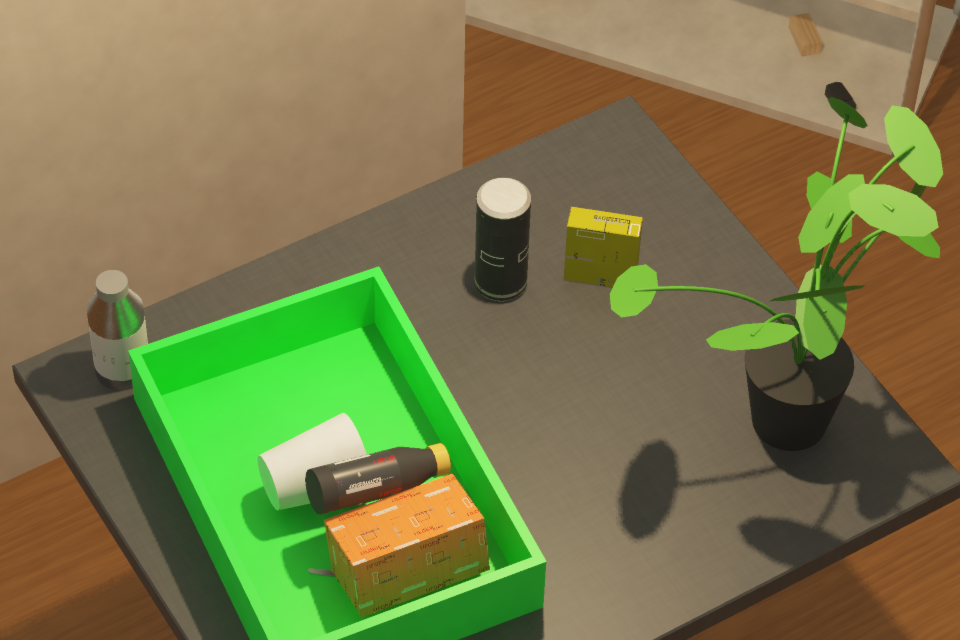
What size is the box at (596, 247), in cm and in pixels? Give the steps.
Real size ≈ 7.2 cm
Endpoints: (566, 243), (638, 254)
Size in the image = √((638 − 566)² + (254 − 243)²) = 73 px
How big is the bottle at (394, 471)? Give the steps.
Real size ≈ 13.7 cm
Endpoints: (307, 493), (448, 458)
Size in the image = √((448 − 307)² + (493 − 458)²) = 145 px
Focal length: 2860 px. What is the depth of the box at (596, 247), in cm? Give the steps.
Distance from the camera = focal length × real size / size in the image = 2860 × 7.2 / 73 = 282.1 cm
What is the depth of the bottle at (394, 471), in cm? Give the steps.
Distance from the camera = focal length × real size / size in the image = 2860 × 13.7 / 145 = 270.2 cm
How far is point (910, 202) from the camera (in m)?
2.44
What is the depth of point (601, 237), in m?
2.82
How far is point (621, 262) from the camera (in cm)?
284.6
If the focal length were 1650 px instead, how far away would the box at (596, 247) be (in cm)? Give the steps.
Distance from the camera = focal length × real size / size in the image = 1650 × 7.2 / 73 = 162.7 cm
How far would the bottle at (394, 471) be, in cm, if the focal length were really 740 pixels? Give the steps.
Distance from the camera = focal length × real size / size in the image = 740 × 13.7 / 145 = 69.9 cm
